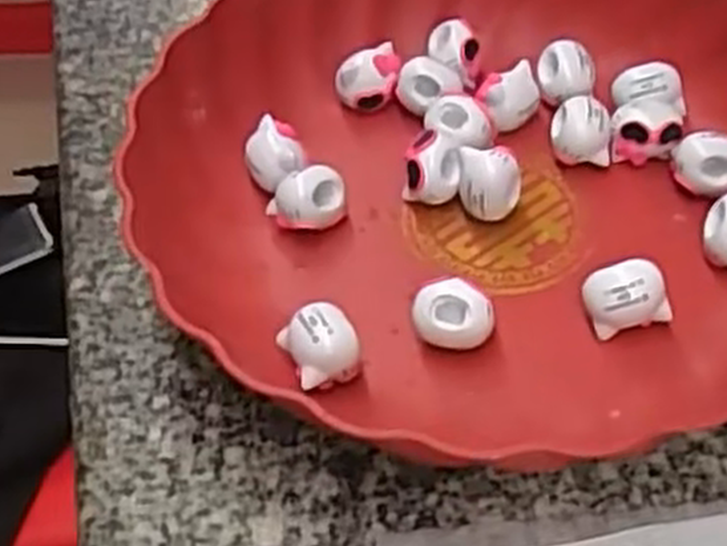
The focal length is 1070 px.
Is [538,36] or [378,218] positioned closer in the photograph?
[378,218]

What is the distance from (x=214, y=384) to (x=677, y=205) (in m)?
0.174

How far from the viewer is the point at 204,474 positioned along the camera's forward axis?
1.067 feet

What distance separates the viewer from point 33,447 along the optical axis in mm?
639

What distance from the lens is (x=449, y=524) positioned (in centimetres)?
30.9

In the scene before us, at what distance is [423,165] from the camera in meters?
0.372

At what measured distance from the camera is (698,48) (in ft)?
1.314

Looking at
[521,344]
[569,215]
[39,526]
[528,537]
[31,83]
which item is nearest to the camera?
[528,537]

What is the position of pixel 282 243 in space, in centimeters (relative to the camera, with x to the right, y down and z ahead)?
(-2.9, -1.1, 38.2)

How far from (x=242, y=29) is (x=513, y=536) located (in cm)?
21.3

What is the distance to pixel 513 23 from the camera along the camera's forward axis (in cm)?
43.9

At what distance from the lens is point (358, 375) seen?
336mm

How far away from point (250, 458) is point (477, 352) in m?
0.079

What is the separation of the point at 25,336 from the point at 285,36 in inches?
12.99

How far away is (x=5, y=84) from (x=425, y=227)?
1441mm

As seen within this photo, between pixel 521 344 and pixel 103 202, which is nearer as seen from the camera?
pixel 521 344

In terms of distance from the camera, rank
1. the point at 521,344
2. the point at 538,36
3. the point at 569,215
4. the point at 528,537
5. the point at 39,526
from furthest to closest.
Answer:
the point at 39,526
the point at 538,36
the point at 569,215
the point at 521,344
the point at 528,537

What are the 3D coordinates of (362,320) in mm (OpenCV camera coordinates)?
(0, 16, 355)

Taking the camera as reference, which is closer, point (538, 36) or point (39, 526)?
point (538, 36)

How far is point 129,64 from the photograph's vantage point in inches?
18.14

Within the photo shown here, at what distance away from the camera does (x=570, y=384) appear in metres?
0.333

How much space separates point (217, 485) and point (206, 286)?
0.072 metres

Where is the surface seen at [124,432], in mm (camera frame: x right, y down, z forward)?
(-74, 49, 337)
